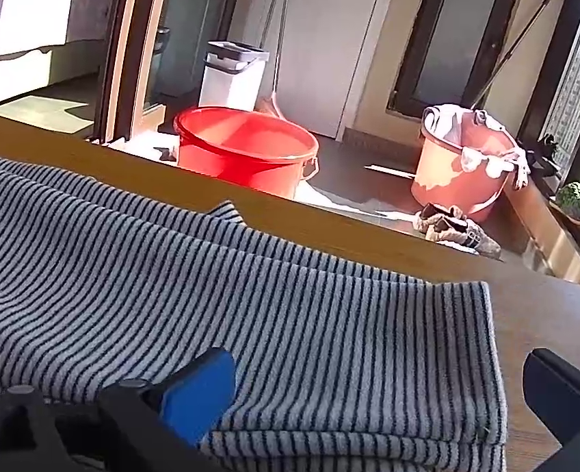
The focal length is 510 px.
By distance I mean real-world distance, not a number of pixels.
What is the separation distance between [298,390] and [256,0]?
2.331m

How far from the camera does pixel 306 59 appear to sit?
2.276m

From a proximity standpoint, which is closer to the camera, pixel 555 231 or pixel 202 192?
pixel 202 192

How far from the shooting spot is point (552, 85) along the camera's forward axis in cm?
208.0

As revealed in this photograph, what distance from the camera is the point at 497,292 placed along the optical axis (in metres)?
0.318

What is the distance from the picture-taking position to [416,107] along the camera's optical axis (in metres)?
2.344

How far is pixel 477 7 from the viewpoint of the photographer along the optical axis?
2.091m

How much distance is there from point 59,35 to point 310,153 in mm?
1487

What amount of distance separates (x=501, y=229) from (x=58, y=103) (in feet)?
6.163

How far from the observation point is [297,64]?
2289mm

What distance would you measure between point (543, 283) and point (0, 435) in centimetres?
35.9

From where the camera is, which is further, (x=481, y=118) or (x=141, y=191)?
(x=481, y=118)

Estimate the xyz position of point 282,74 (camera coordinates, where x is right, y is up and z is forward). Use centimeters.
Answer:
(-5.1, 74.9, 231.0)

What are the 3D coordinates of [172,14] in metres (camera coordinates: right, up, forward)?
(-0.533, 0.939, 2.021)

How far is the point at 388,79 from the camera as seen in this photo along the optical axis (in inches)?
90.91

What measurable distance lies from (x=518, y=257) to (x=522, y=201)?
1.035 feet

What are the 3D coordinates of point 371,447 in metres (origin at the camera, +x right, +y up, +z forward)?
(0.021, -0.058, 0.130)

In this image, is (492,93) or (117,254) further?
(492,93)

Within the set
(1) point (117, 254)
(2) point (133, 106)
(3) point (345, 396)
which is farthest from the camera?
(2) point (133, 106)

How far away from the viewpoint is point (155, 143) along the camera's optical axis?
1763 millimetres

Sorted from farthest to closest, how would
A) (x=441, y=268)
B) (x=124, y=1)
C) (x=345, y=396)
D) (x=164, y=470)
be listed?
1. (x=124, y=1)
2. (x=441, y=268)
3. (x=345, y=396)
4. (x=164, y=470)

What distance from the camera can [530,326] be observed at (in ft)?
0.947

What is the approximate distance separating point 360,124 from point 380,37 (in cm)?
43.2
